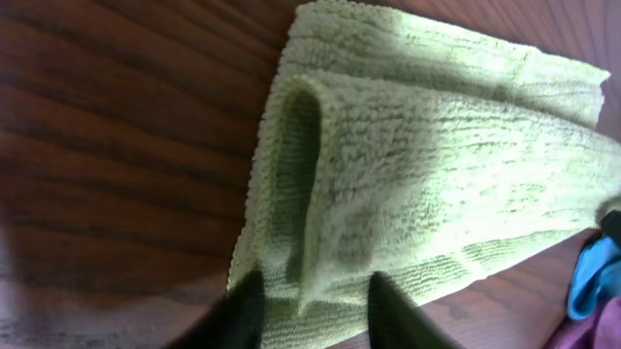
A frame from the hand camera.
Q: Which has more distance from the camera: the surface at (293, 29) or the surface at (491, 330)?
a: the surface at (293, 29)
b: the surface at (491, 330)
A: b
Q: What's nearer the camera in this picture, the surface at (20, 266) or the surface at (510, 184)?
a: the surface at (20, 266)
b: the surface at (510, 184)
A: a
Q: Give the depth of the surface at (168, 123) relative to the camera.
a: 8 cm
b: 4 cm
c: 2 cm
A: a
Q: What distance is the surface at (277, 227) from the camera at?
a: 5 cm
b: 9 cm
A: b
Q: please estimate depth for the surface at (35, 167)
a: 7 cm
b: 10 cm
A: a
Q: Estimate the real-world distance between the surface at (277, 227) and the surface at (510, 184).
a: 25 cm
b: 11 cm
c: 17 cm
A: b
